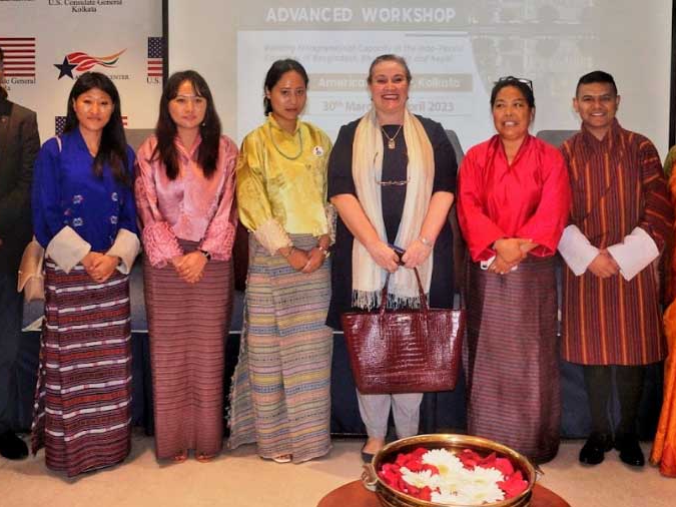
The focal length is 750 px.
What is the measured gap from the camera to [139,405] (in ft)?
10.8

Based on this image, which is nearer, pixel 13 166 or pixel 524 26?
pixel 13 166

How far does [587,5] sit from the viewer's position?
4.88 m

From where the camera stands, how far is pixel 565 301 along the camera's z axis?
2.91m

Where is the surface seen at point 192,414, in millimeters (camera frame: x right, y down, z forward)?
(-570, 631, 2961)

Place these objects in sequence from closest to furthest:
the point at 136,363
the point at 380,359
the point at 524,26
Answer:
1. the point at 380,359
2. the point at 136,363
3. the point at 524,26

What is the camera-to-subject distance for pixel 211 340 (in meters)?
2.90

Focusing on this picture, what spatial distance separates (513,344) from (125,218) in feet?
5.03

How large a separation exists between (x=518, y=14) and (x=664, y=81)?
1.07 m

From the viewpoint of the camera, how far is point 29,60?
542 cm

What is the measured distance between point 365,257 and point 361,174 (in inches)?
11.9

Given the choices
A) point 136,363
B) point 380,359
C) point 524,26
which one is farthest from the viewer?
point 524,26

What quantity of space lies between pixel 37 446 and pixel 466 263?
183 centimetres

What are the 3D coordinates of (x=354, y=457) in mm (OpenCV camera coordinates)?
(65, 819, 3027)

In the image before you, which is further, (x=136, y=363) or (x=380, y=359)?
(x=136, y=363)

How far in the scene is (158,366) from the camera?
2.88m

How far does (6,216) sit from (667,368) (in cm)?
259

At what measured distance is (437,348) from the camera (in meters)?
2.60

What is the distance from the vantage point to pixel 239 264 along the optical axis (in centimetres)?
354

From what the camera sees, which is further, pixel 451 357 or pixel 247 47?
pixel 247 47

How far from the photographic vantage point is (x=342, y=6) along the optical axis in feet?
16.2

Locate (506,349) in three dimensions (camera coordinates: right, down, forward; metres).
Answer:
(0.63, 0.36, 2.81)

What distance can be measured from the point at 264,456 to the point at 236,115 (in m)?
2.77
